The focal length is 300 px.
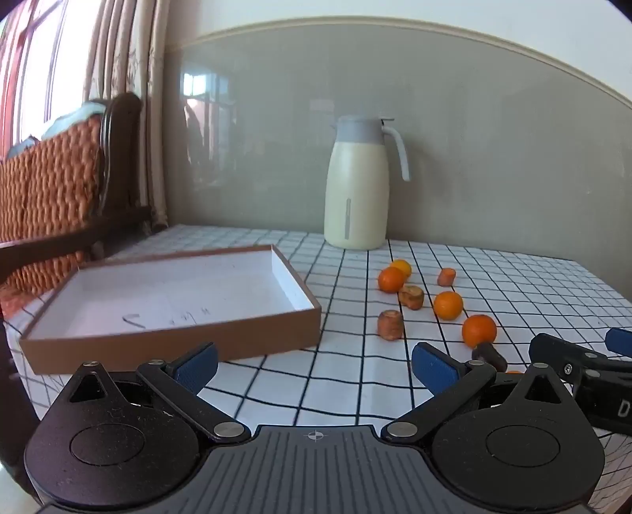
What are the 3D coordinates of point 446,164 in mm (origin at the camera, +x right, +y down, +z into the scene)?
(313, -261, 624)

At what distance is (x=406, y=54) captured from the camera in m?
0.54

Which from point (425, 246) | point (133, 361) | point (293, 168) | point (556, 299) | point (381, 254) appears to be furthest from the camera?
point (293, 168)

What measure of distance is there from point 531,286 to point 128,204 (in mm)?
979

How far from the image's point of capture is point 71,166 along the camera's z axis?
1.895 feet

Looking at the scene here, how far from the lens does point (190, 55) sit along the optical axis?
614mm

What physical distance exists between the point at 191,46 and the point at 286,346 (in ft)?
2.80

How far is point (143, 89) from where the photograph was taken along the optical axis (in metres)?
0.61

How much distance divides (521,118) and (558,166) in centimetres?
16.7

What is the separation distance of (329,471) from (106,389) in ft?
0.22

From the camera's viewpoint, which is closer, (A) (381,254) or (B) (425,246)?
(A) (381,254)

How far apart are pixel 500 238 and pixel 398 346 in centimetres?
55.1

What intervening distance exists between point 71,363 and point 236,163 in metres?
0.63

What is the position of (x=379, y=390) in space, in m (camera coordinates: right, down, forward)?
(0.057, 0.103, 0.243)

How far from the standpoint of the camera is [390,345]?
0.31 meters

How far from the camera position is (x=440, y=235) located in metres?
0.69

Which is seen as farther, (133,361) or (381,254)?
(381,254)

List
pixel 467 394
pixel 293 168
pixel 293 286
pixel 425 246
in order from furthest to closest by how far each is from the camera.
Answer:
1. pixel 293 168
2. pixel 425 246
3. pixel 293 286
4. pixel 467 394

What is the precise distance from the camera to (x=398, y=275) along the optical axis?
1.361ft

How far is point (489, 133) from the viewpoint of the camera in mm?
572

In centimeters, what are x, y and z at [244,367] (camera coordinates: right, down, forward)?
(-6.8, 8.9, 26.6)

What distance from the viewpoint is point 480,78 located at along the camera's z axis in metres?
0.52

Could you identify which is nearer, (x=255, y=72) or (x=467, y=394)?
(x=467, y=394)
